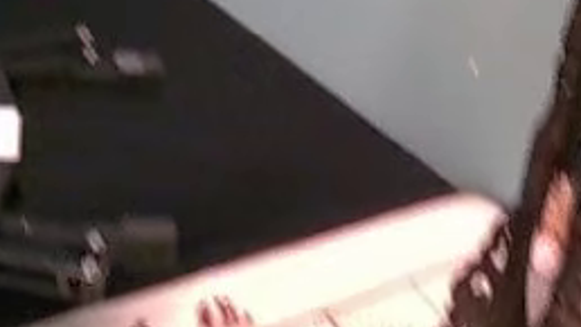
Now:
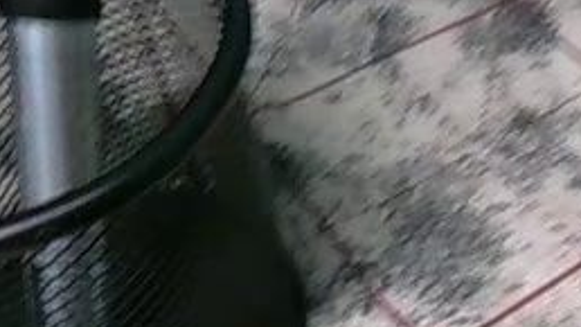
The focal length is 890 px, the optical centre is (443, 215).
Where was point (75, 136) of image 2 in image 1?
out of view
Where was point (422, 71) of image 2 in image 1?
out of view
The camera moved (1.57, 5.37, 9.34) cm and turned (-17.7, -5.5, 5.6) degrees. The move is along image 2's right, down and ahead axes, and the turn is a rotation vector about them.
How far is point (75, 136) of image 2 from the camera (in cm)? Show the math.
In image 1: out of view, so can't triangulate
Depth by eye ≈ 17.1 cm
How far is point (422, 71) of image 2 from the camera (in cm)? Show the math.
In image 1: out of view, so can't triangulate
Depth by eye ≈ 28.1 cm
